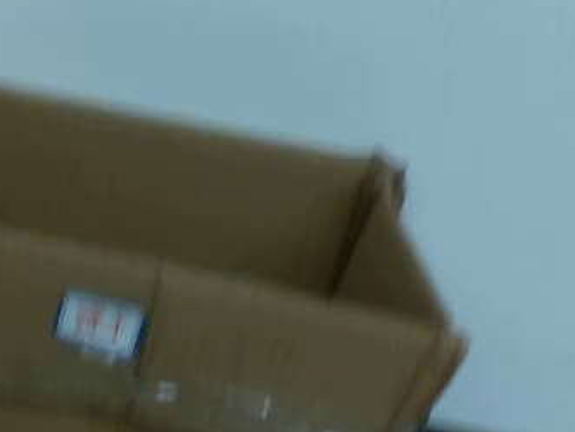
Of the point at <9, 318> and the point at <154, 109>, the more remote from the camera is the point at <154, 109>.
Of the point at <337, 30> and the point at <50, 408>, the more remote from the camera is the point at <337, 30>.
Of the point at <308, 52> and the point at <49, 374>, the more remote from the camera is the point at <308, 52>.
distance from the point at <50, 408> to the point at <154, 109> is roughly twenty-one centimetres
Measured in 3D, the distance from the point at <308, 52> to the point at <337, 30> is two centimetres.
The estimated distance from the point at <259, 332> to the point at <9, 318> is eleven centimetres.
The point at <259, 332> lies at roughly forty-five centimetres from the camera.
